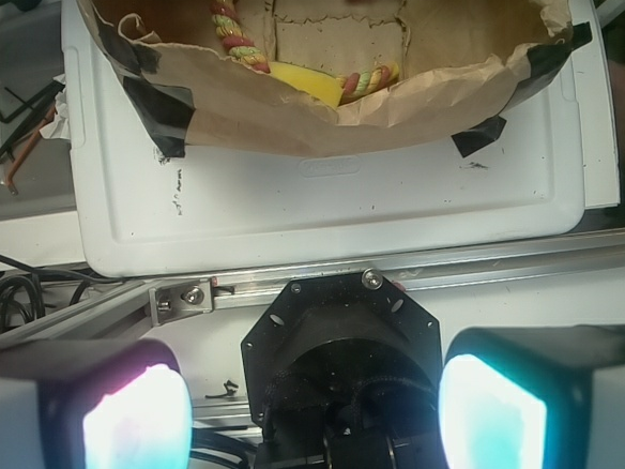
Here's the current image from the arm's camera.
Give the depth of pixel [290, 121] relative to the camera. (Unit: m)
Somewhere near 0.171 m.
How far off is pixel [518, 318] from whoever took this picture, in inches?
11.1 in from the camera.
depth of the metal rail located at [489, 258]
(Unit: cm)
Roughly 27.8 cm from the viewpoint.
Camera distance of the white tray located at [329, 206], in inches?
Depth: 11.0 in.
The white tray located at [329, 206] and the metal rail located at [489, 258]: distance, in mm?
About 133 mm.
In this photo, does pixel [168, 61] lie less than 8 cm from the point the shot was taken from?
no
